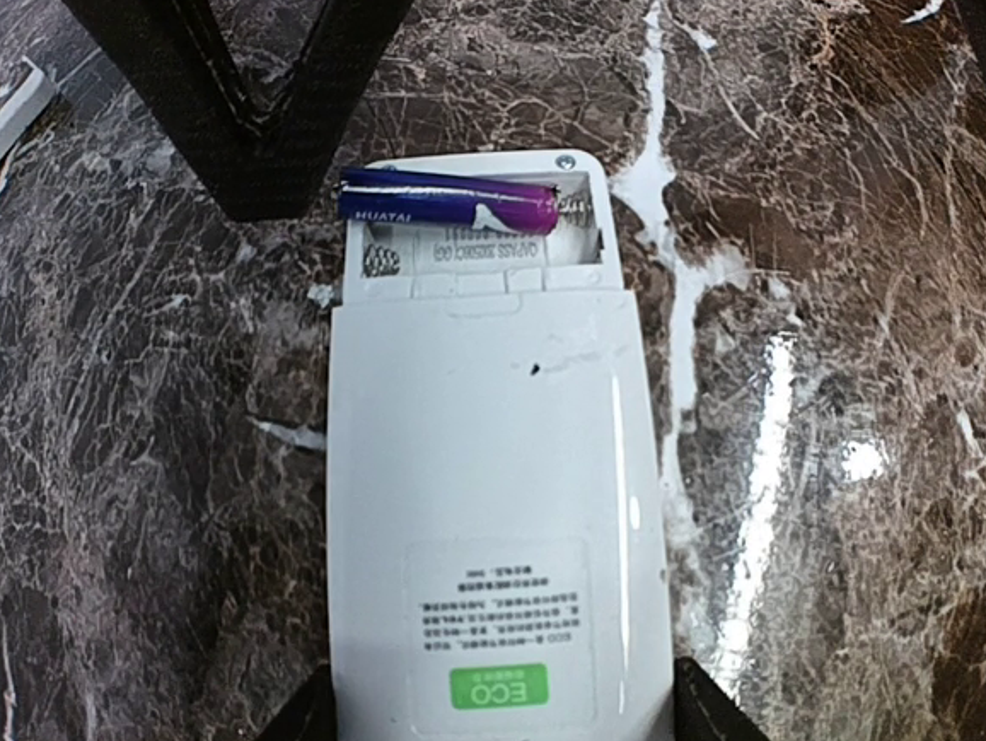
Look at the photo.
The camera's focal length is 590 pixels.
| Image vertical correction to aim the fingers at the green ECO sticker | up |
